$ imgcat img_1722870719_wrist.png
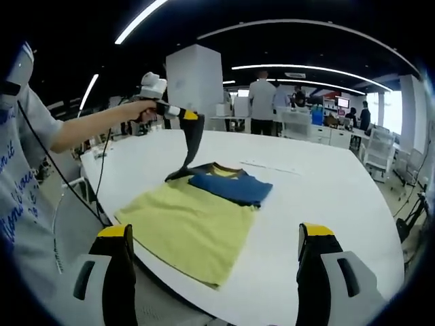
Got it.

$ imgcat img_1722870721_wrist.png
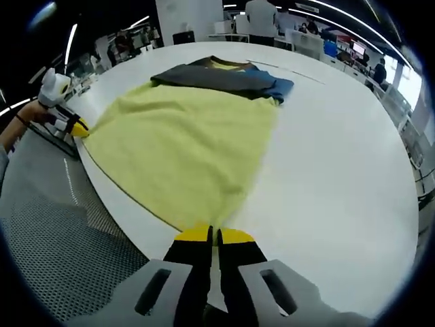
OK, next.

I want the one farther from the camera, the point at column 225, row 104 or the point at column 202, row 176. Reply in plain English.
Of the point at column 225, row 104 and the point at column 202, row 176, the more distant from the viewpoint is the point at column 225, row 104.
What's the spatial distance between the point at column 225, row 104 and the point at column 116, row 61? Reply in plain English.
Measured in 3D, the distance from the point at column 225, row 104 to the point at column 116, row 61 is 5527mm.
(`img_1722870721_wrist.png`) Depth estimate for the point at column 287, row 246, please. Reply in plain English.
Seen from the camera, the point at column 287, row 246 lies at a depth of 101mm.
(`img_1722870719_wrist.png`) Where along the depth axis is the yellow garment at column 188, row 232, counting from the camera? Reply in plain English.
The z-distance from the camera to the yellow garment at column 188, row 232 is 313mm.
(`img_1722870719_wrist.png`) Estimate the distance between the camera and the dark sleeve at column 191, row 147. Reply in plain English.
Seen from the camera, the dark sleeve at column 191, row 147 lies at a depth of 426mm.
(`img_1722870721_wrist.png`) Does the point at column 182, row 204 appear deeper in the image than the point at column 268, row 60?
no
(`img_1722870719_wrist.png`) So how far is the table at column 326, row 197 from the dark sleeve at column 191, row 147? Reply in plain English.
The dark sleeve at column 191, row 147 lies at a distance from the table at column 326, row 197 of about 476mm.
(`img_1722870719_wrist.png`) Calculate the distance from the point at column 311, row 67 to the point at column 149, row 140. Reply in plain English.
The segment joining the point at column 311, row 67 and the point at column 149, row 140 has a length of 5173mm.
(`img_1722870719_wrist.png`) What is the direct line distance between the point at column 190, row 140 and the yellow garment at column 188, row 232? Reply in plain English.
Taking depth into account, the point at column 190, row 140 and the yellow garment at column 188, row 232 are 254mm apart.
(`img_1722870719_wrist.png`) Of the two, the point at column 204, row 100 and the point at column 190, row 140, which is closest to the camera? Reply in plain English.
Depth-wise, of the point at column 204, row 100 and the point at column 190, row 140, the nearer is the point at column 190, row 140.
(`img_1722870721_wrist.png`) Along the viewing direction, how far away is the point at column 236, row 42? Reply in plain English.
The depth of the point at column 236, row 42 is 785mm.
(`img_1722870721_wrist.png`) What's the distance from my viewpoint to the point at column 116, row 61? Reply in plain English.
The image puts the point at column 116, row 61 at a depth of 3052mm.
